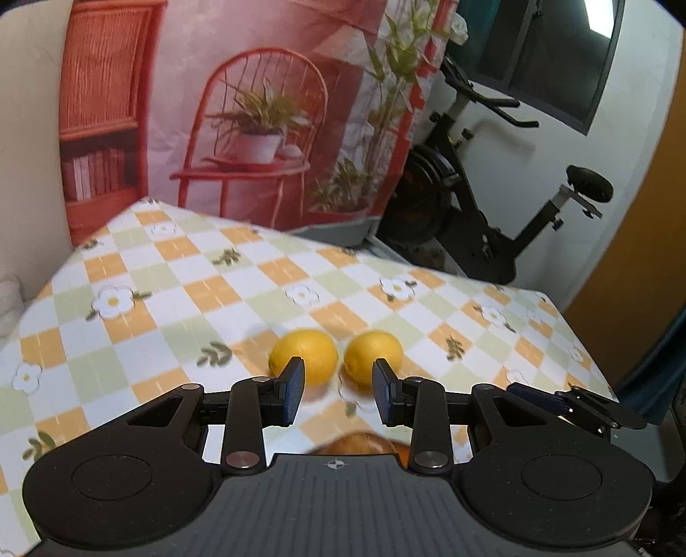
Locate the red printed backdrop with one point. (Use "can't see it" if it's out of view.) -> 257,107
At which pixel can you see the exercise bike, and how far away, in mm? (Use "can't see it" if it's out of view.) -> 471,232, 1250 mm
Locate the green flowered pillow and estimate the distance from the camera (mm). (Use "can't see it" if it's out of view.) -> can't see it
